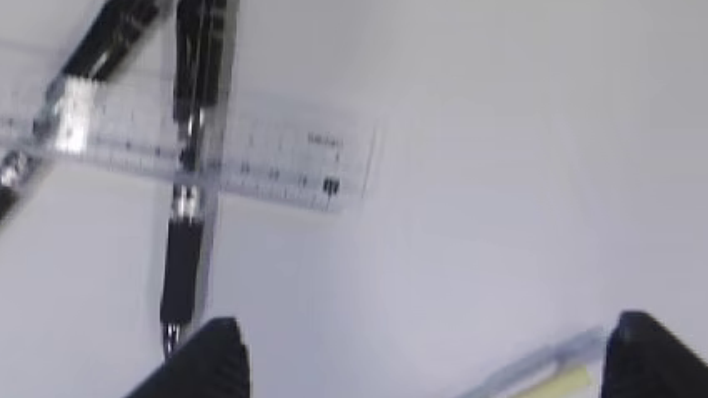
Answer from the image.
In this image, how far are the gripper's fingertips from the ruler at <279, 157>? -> Approximately 16.8 centimeters.
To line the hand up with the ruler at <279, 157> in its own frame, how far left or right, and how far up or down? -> Left 4.6 centimeters, then down 3.9 centimeters.
